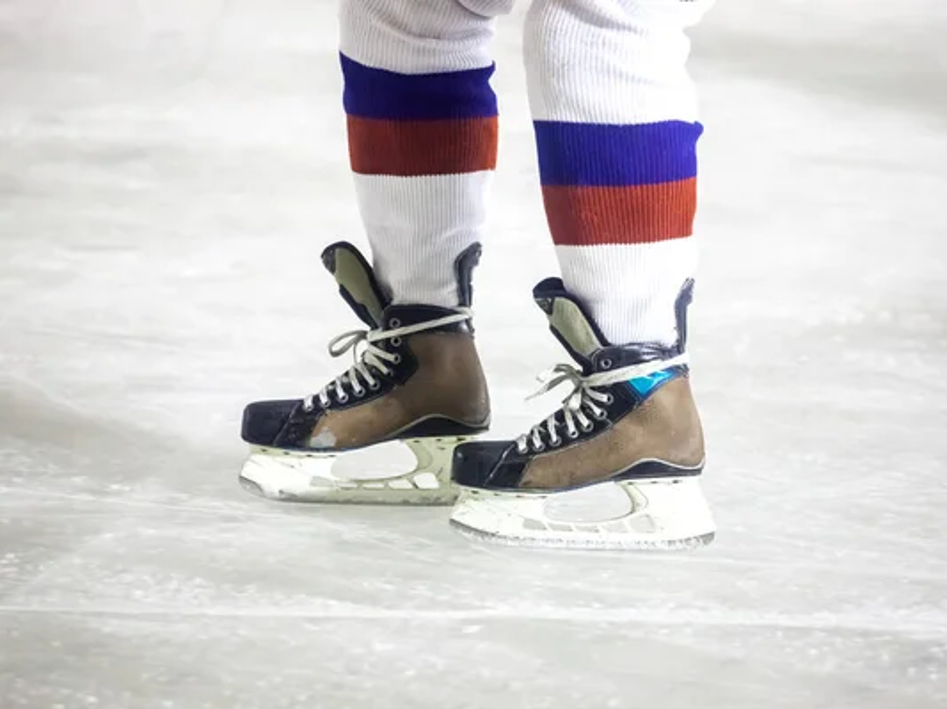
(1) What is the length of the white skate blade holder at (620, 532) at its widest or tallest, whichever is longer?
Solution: Around 1.0 feet.
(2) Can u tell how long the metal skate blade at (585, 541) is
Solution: Around 0.9 feet.
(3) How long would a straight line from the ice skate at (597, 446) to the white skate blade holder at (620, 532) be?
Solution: Around 0.3 feet.
